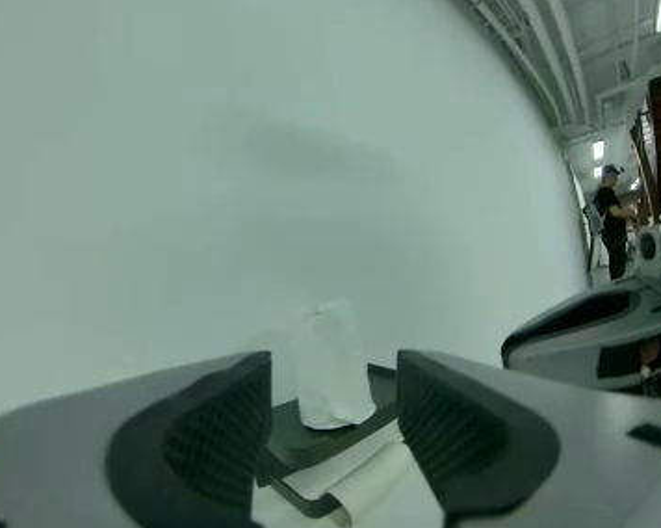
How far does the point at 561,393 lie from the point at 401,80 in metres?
0.629

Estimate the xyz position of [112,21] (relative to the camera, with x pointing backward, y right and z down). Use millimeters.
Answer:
(-181, -234, -244)

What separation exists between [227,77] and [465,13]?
5.333 ft

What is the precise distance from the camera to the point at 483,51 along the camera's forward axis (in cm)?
110.7

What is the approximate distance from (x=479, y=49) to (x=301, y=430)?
1663 millimetres

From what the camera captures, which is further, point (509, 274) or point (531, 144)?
point (531, 144)

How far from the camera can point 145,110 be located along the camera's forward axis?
0.212m

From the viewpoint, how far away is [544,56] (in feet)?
4.709

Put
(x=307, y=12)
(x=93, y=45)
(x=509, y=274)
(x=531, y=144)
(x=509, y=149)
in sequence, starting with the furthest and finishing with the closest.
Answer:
(x=531, y=144), (x=509, y=149), (x=509, y=274), (x=307, y=12), (x=93, y=45)

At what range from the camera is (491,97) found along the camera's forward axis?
97.0 cm

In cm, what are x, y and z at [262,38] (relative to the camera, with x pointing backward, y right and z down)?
(-29.8, -9.4, -30.1)

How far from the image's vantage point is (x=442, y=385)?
0.076 meters

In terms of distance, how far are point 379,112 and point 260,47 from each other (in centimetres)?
23.3

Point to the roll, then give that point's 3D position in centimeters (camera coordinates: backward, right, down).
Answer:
[331,370], at (-21.6, 0.1, 8.3)

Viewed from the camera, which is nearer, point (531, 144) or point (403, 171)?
point (403, 171)

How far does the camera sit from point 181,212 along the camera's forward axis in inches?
9.20

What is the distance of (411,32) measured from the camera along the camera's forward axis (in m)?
0.592

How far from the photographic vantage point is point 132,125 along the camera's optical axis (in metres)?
0.206
